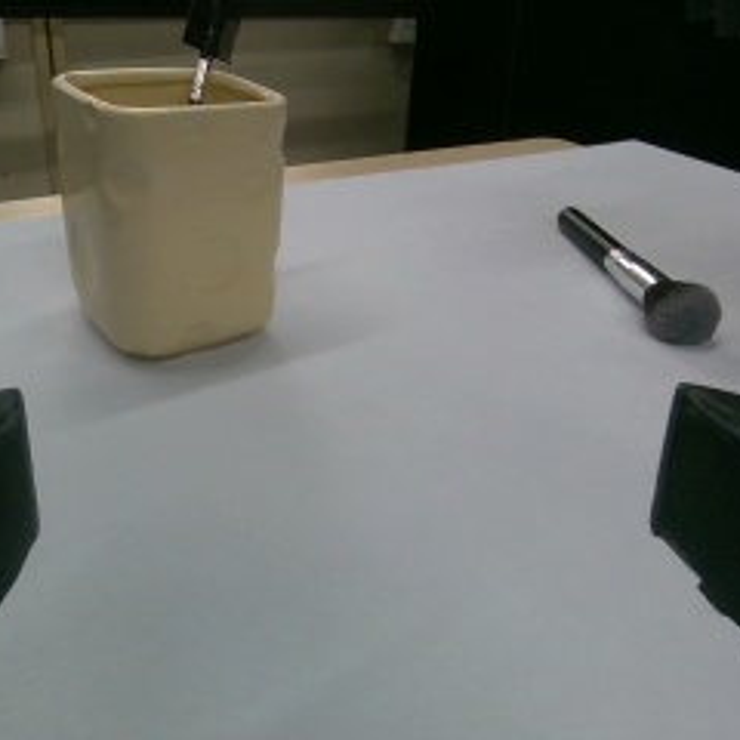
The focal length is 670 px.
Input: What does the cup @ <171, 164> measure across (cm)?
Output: 9.5 centimeters
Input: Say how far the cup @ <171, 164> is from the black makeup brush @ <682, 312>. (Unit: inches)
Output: 10.3 inches
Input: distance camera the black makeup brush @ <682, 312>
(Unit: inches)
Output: 13.2 inches
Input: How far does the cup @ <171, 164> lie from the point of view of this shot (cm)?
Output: 25.0 centimeters
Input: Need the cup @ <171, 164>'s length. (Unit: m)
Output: 0.135 meters
